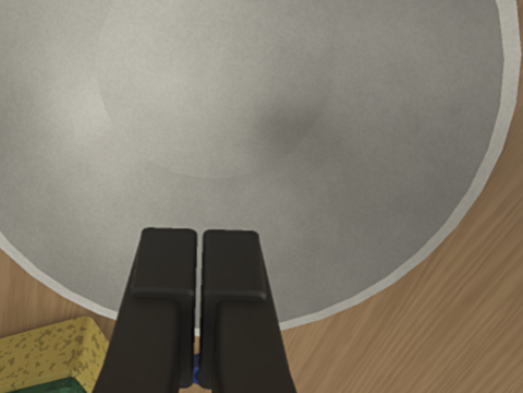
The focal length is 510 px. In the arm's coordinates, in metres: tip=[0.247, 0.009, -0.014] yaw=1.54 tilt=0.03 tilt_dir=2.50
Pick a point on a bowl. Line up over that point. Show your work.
Bowl: pixel (222, 132)
Where the gripper would land: (199, 119)
Offset right in the picture: about 0.007 m
Offset up in the picture: about -0.004 m
Picture right, in the arm's axes = (cos(yaw), sin(yaw)) = (cos(1.54), sin(1.54)) = (0.031, 1.000)
Picture up, in the arm's axes = (-sin(yaw), cos(yaw)) = (-1.000, 0.031)
Move = offset right * picture right + offset up * picture up = 0.007 * (0.031, 1.000) + (-0.004) * (-1.000, 0.031) = (0.004, 0.007) m
Goal = tip + move = (0.247, 0.009) + (0.004, 0.007) = (0.251, 0.016) m
Distance to move = sqrt(0.004^2 + 0.007^2) = 0.008 m
Lined up already (within 0.02 m)? 0.008 < 0.02, so yes
